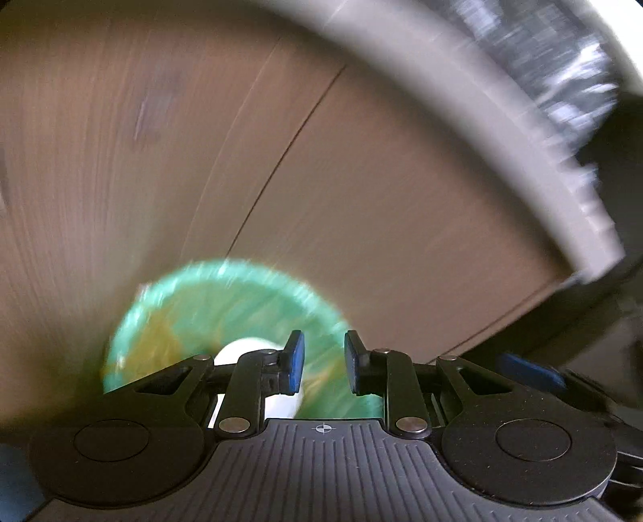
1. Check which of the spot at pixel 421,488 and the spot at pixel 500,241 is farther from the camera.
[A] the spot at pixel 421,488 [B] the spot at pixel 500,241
B
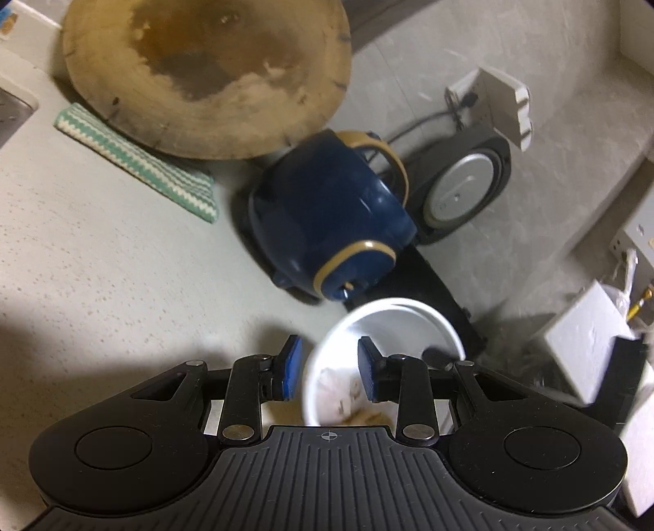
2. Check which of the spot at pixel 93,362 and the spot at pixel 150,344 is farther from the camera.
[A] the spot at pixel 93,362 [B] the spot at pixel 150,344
B
